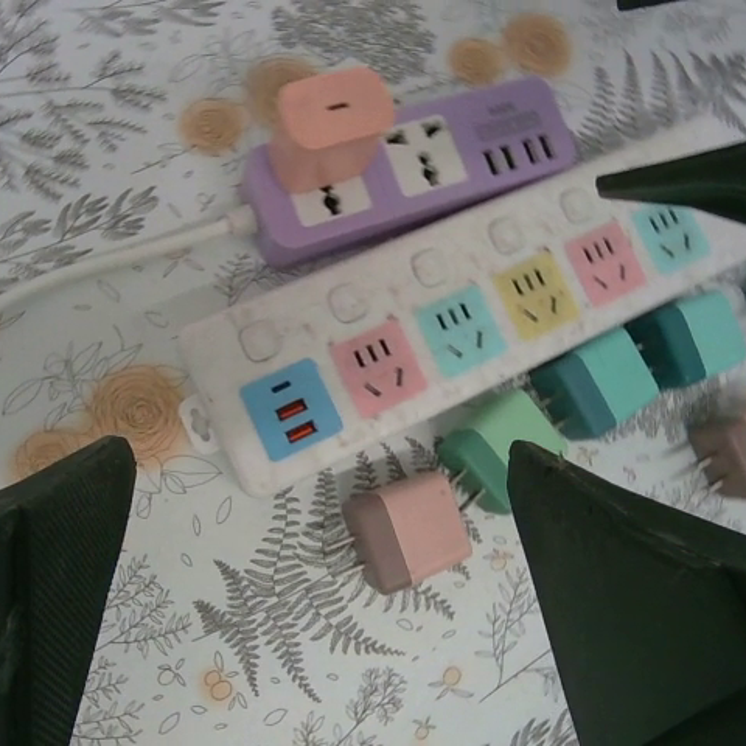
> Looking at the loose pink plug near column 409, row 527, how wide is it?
4.8 cm
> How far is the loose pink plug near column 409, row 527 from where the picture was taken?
26.0 cm
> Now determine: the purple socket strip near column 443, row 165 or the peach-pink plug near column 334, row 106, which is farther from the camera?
the purple socket strip
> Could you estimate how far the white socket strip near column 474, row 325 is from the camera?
27.3 cm
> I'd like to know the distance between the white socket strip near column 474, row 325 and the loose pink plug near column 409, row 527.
9.4 cm
